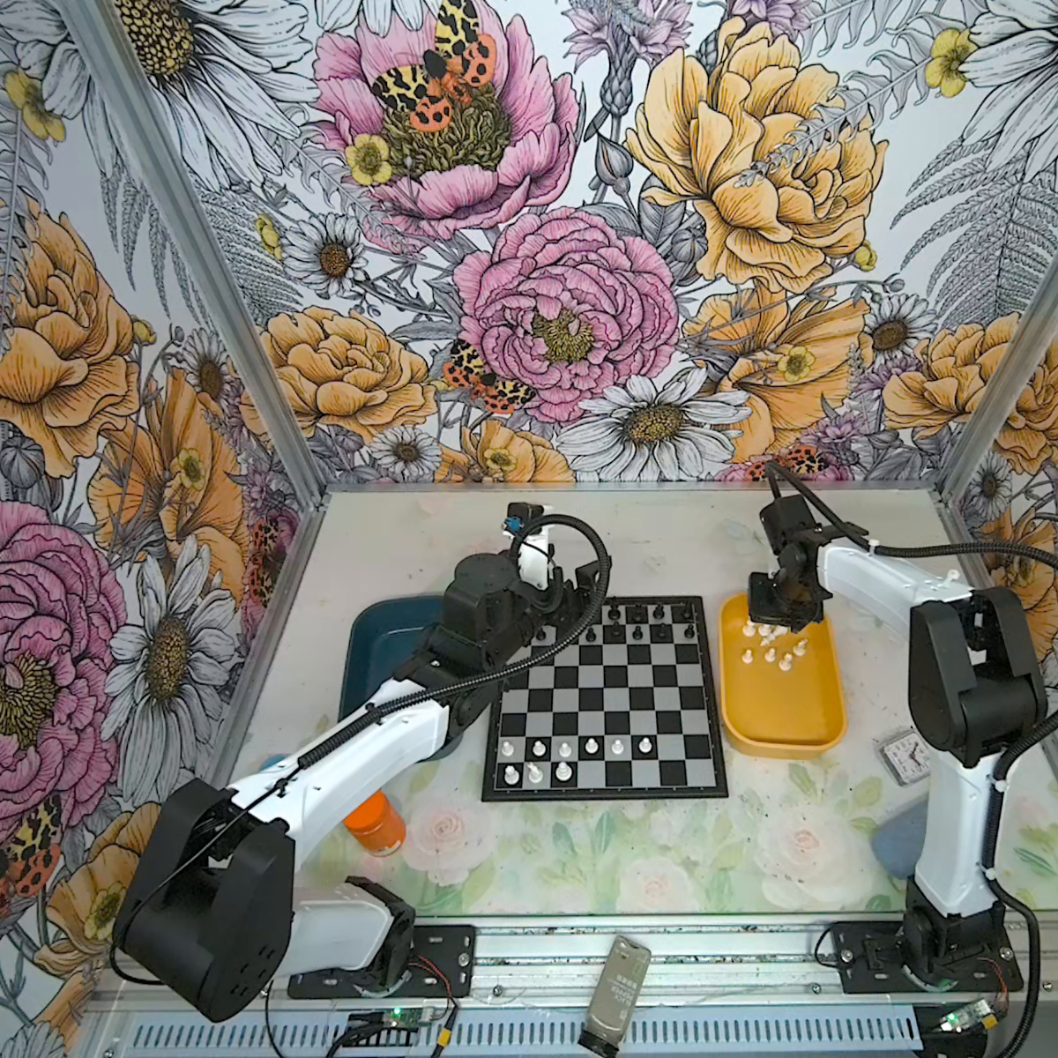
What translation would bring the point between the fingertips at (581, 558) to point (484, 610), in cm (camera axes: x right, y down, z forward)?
-8.2, 4.5, -20.0
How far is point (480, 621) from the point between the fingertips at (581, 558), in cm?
22.7
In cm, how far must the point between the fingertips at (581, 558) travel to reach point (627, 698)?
24.5
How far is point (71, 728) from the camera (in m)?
0.71
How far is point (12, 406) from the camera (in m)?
0.64
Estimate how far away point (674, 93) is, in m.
0.80
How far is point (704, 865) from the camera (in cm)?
82.5
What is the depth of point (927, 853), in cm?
65.9
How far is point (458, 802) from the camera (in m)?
0.87
